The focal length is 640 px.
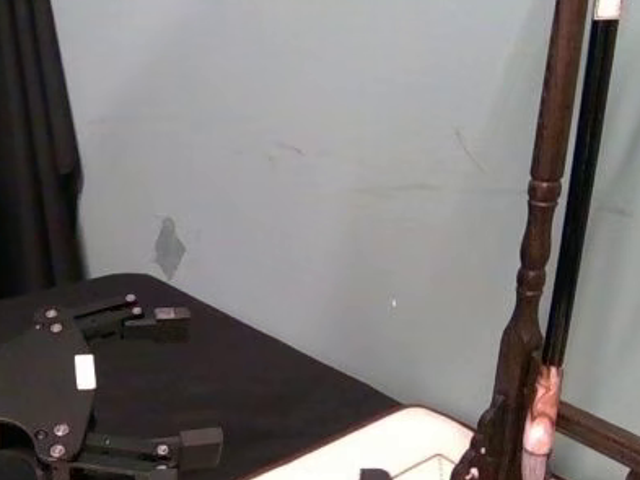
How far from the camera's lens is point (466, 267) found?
455 mm

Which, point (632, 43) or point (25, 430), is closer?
point (25, 430)

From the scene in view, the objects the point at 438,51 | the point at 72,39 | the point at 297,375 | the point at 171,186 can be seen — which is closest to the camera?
the point at 438,51

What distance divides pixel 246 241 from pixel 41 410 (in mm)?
388

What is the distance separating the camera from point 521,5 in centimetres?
39.9

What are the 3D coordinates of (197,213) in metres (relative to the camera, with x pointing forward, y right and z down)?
(0.682, -0.131, -0.028)

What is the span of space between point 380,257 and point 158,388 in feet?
0.688

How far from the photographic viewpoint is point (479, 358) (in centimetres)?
45.8

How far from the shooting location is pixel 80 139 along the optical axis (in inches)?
33.38

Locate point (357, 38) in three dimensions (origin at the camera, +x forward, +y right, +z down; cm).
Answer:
(48.9, 2.6, -14.7)

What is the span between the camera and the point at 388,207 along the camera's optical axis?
1.625 feet

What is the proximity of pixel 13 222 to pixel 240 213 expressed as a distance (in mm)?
364

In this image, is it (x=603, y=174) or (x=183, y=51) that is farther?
(x=183, y=51)

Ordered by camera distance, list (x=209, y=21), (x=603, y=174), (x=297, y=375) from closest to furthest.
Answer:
(x=603, y=174)
(x=297, y=375)
(x=209, y=21)

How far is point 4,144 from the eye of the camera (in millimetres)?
778

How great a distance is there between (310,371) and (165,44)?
36.7 cm

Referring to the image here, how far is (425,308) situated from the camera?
0.486 m

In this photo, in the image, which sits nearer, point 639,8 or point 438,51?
point 639,8

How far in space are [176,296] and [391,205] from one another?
31.9cm

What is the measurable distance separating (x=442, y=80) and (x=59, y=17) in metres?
0.590

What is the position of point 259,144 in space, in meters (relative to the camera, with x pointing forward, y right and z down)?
(0.587, -0.056, -0.086)

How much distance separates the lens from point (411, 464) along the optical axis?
426mm

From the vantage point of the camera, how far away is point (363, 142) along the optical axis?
502mm
